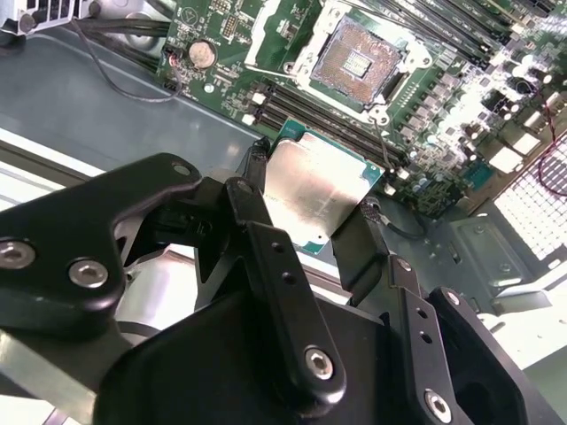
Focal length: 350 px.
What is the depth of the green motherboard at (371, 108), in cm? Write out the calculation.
True size ≈ 27.5 cm
Edges: (209, 108), (539, 108)
Size in pixels = 539 - 209 = 330 px
Depth = focal length * true size / size in pixels = 350 * 27.5 / 330 = 29.2 cm
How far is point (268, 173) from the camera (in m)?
0.140
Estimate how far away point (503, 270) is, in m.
0.252
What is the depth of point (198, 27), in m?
0.269
